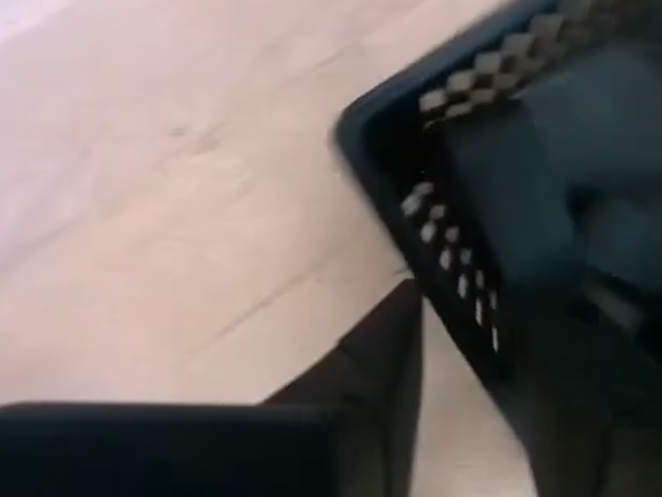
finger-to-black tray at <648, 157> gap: 0.069 m.
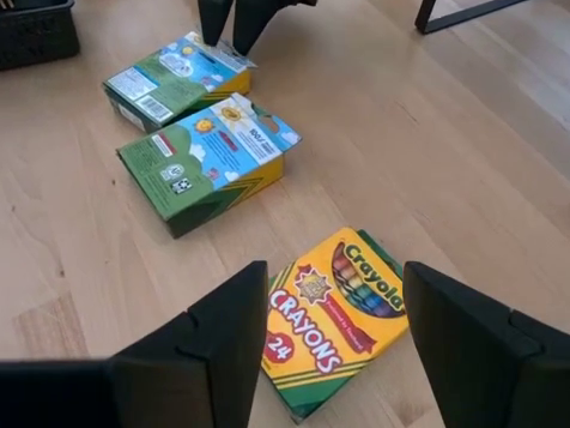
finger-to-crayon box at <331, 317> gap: 0.126 m.
